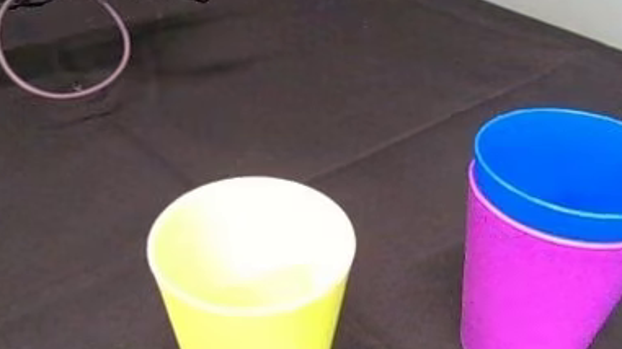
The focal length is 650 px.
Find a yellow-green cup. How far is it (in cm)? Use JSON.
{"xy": [248, 255], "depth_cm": 23.2}
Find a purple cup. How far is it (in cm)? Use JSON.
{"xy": [539, 292], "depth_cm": 20.9}
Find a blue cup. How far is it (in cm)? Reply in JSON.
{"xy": [572, 173], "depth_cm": 24.0}
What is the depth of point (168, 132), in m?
0.405
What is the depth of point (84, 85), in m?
0.458
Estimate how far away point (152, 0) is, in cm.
58.9
